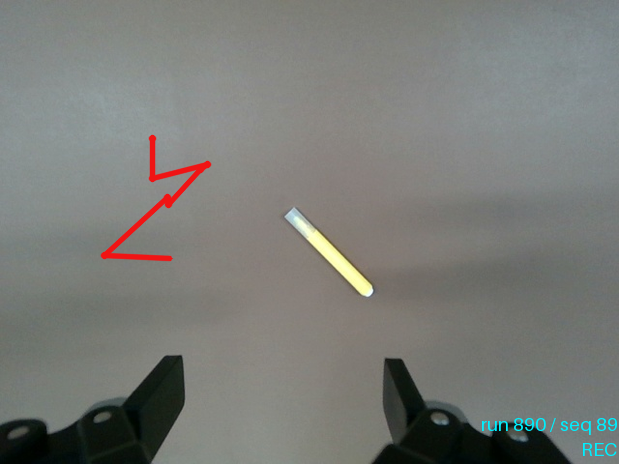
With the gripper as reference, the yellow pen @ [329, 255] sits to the right.
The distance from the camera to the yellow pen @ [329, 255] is 41.7 cm.
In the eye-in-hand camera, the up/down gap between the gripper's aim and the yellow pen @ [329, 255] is 0.7 cm up.
